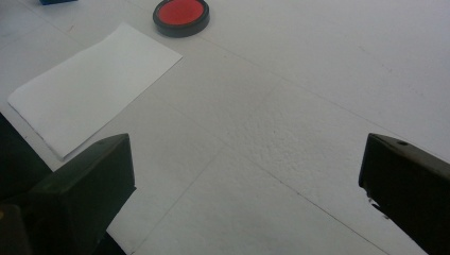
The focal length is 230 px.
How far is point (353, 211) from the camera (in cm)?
16.4
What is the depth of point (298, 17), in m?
0.280
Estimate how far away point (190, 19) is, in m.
0.270
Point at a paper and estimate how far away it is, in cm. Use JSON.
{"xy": [96, 88], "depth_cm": 23.8}
